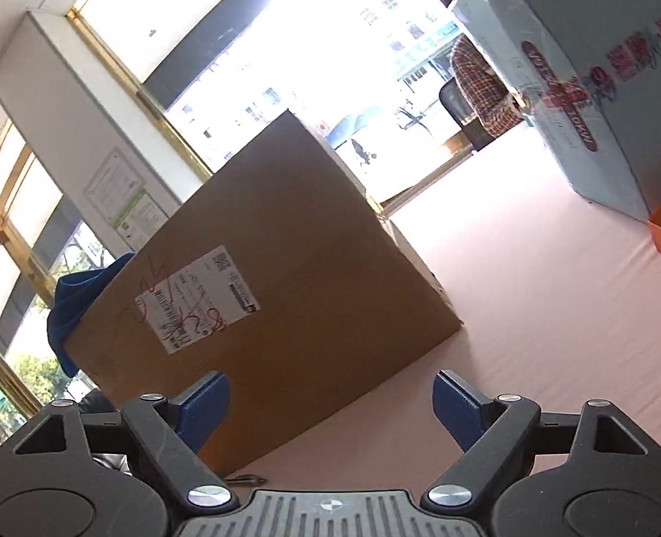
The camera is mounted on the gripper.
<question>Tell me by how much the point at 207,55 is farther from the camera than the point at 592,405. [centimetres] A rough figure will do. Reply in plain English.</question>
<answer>The camera's distance to the point at 207,55 is greater than its distance to the point at 592,405 by 312 cm.</answer>
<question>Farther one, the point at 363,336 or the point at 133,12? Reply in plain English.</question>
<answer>Between the point at 133,12 and the point at 363,336, the one that lies farther from the camera is the point at 133,12.</answer>
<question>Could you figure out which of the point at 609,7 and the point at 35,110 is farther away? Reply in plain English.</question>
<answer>Looking at the point at 609,7 and the point at 35,110, the one further back is the point at 35,110.</answer>
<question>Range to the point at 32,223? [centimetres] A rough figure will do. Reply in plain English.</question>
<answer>The camera sees the point at 32,223 at a depth of 285 cm.</answer>
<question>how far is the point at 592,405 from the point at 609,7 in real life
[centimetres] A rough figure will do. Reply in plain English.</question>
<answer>The vector from the point at 609,7 to the point at 592,405 has a length of 35 cm.</answer>
